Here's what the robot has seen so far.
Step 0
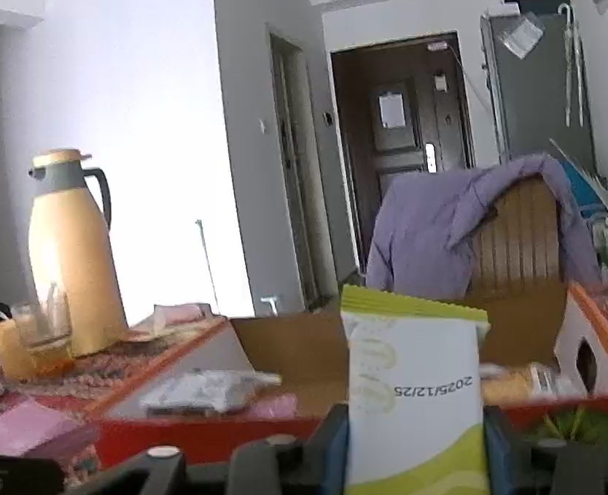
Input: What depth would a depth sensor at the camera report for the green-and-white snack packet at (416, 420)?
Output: 0.4 ft.
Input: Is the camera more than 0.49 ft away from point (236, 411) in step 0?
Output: Yes.
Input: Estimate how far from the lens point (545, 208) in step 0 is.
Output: 3.8 ft.
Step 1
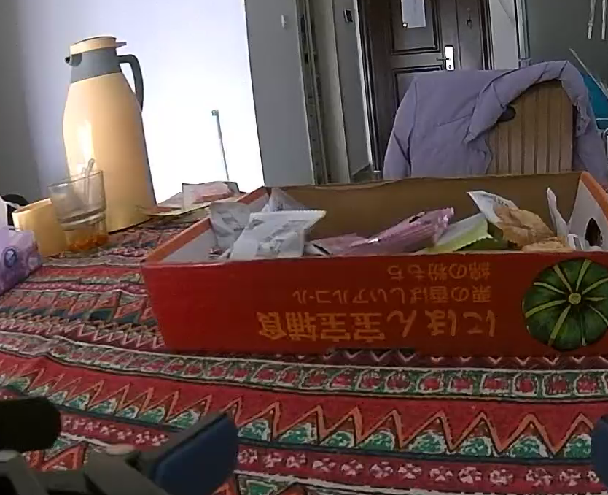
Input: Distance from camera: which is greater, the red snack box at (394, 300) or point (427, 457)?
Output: The red snack box at (394, 300).
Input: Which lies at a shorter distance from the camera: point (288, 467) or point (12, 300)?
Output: Point (288, 467).
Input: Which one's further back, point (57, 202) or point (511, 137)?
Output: Point (511, 137).
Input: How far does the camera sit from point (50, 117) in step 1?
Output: 11.2 ft.
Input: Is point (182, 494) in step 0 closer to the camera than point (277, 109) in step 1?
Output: Yes.
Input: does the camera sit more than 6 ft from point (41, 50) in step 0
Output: Yes.
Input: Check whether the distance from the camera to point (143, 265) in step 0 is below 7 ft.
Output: No.
